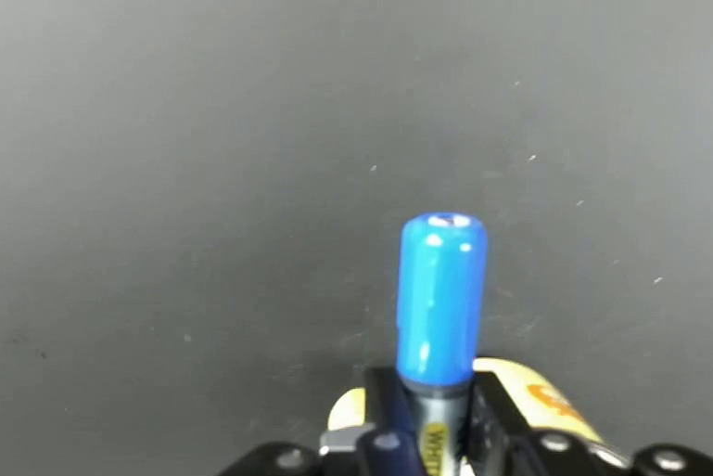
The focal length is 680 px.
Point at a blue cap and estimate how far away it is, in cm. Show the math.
Pixel: (443, 238)
Opposite edges: (434, 385), (446, 212)
Apparent size = √((446 - 434)² + (385 - 212)²) = 173 px
Actual size ≈ 4.0 cm
Depth = focal length · actual size / apparent size = 680 · 4.0 / 173 = 15.7 cm
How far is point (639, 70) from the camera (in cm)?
26.7
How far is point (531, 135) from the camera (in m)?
0.28
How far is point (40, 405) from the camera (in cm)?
31.3
